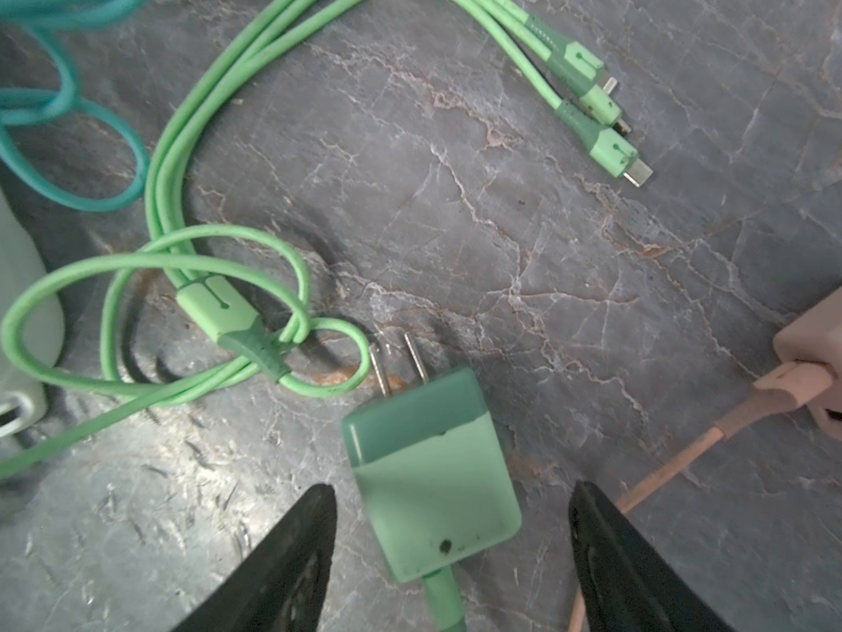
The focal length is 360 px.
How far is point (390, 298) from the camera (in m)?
0.126
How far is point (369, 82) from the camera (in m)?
0.130
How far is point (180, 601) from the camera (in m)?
0.117
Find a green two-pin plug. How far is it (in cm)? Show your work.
Location: (432, 470)
Endpoints: (366, 510), (505, 464)
Size in pixels = sqrt((505 - 366)**2 + (510 - 464)**2) = 146 px
Physical size ~ 4.0 cm
Distance from the camera = focal length * physical size / size in pixels = 360 * 4.0 / 146 = 9.9 cm
